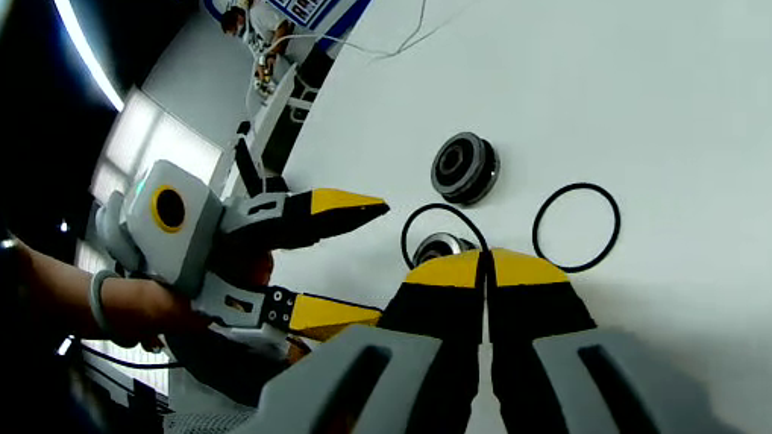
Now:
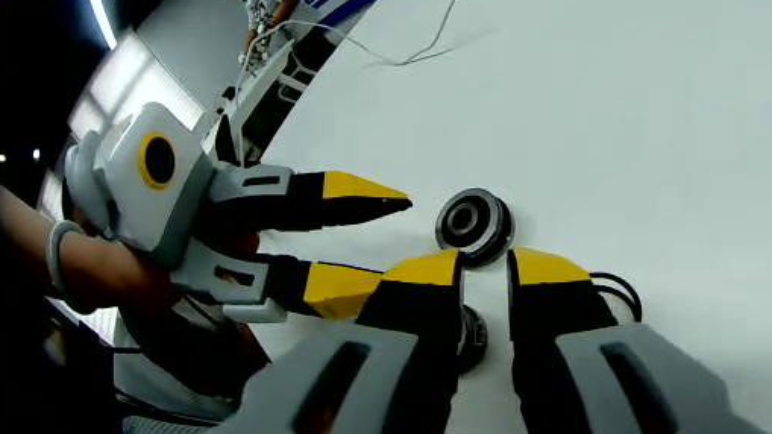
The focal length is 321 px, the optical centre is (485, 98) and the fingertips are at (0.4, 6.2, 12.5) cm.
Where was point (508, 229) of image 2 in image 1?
[493, 161]
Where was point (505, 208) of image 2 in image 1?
[489, 146]
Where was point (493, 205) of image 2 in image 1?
[477, 144]
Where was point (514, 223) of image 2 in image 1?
[499, 159]
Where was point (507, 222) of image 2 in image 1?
[491, 155]
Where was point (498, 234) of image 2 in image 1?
[483, 165]
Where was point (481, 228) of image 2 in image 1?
[467, 163]
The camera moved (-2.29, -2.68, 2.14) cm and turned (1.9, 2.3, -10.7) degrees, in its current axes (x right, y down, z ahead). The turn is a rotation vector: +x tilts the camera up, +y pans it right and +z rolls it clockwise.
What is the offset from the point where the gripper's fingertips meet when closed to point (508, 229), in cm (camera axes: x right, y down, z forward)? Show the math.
Same point in image 1: (493, 161)
Lens distortion: too large to triangulate
Depth ≈ 16.2 cm
Right of the camera ≈ 1.3 cm
Down from the camera ≈ 7.0 cm
From the fingertips = (right, down, depth) − fingertips = (1.3, 7.0, 16.2) − (0.4, 6.2, 12.5) = (0.9, 0.8, 3.7) cm
Would closing now pinch that exact spot? no
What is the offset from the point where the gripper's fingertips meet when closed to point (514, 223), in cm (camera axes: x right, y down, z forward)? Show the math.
Same point in image 1: (499, 159)
Lens distortion: too large to triangulate
Depth ≈ 16.9 cm
Right of the camera ≈ 1.7 cm
Down from the camera ≈ 7.0 cm
From the fingertips = (right, down, depth) − fingertips = (1.7, 7.0, 16.9) − (0.4, 6.2, 12.5) = (1.3, 0.8, 4.4) cm
Would closing now pinch that exact spot? no
